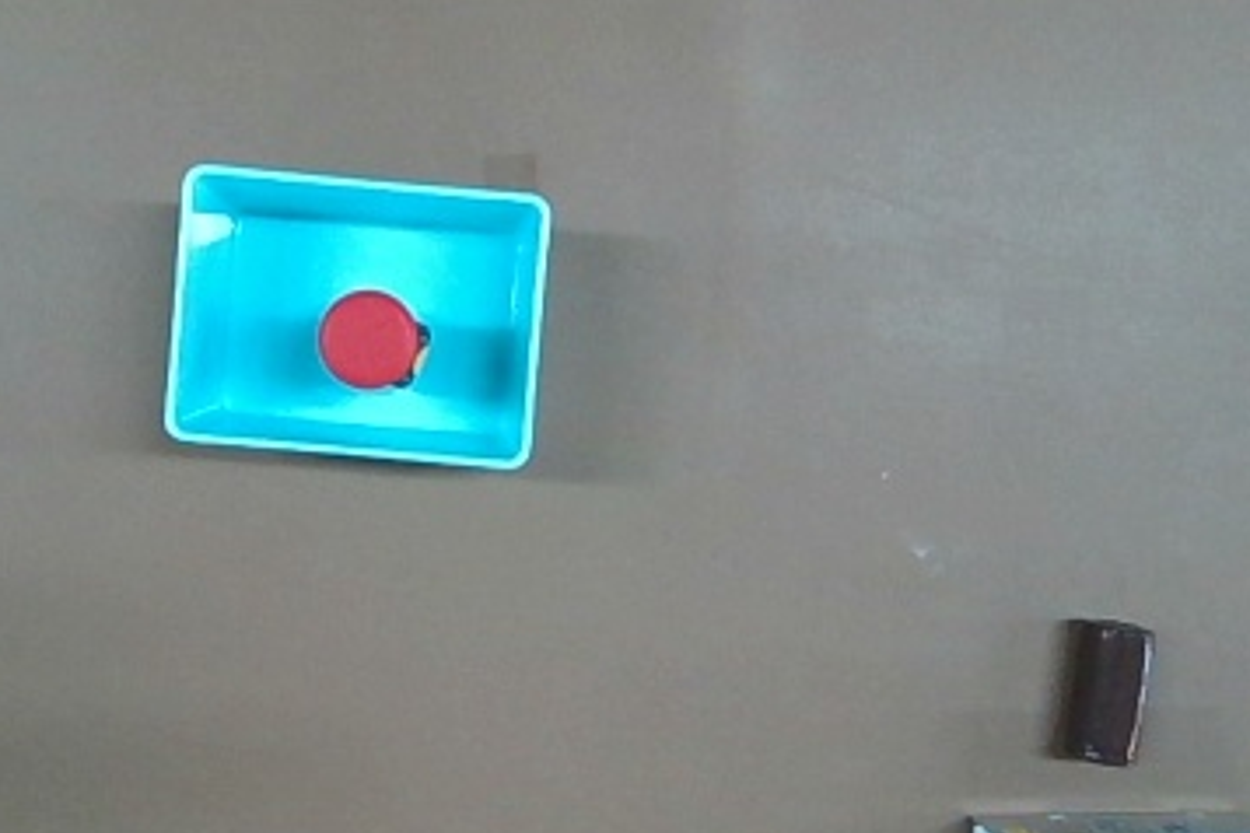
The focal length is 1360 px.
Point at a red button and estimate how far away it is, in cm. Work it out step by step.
Location: (372, 341)
Endpoints: (320, 339), (421, 339)
Size in pixels = 421 - 320 = 101 px
Real size: about 4.0 cm
Depth = focal length * real size / size in pixels = 1360 * 4.0 / 101 = 53.9 cm
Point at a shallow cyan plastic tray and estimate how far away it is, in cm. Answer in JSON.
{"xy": [271, 243], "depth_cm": 60.3}
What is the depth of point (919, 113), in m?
0.600
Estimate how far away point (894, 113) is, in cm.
60.0
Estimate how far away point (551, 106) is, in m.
0.598
